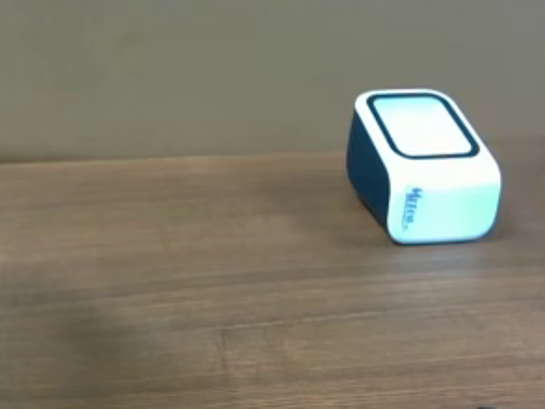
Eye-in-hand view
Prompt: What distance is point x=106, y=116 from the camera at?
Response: Roughly 59.6 cm

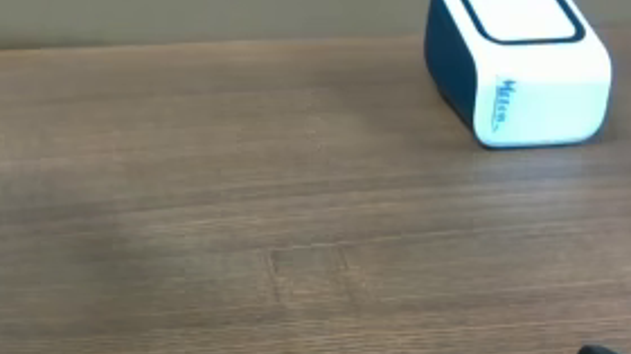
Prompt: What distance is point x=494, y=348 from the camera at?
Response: Roughly 35.0 cm

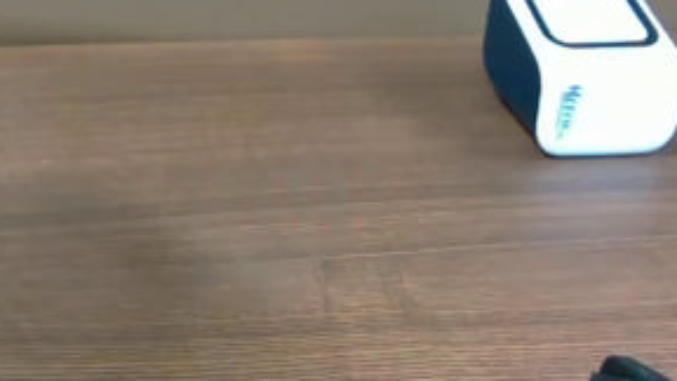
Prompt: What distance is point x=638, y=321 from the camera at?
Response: Roughly 38.0 cm

